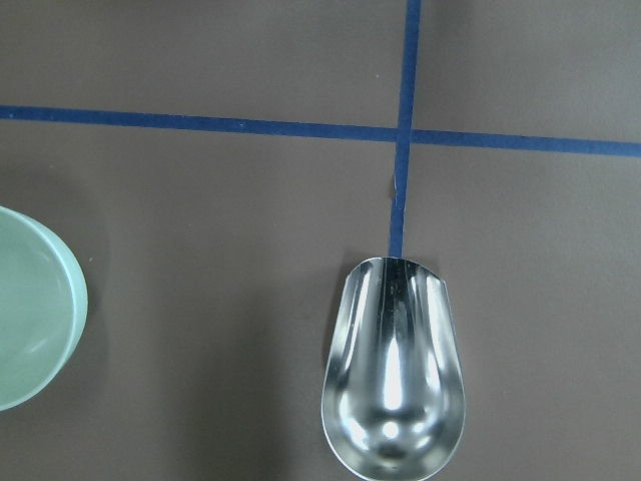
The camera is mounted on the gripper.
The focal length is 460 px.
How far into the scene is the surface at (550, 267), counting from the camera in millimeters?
338mm
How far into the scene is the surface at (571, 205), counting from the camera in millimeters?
336mm
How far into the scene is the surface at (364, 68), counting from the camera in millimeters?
332mm
